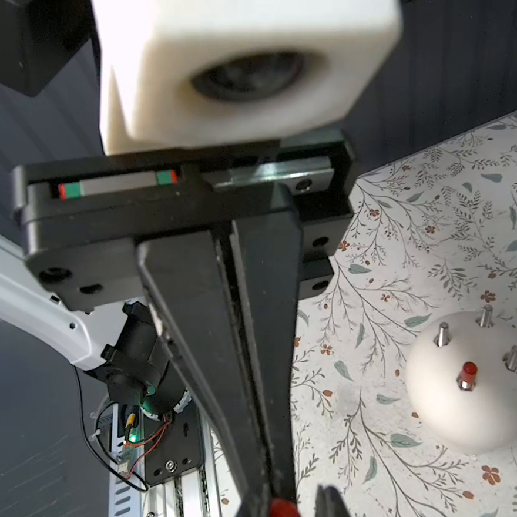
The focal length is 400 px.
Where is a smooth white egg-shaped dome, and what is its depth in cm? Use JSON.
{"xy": [475, 402], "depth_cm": 32.6}
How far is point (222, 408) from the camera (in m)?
0.105
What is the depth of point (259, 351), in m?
0.101
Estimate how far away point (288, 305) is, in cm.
10.5
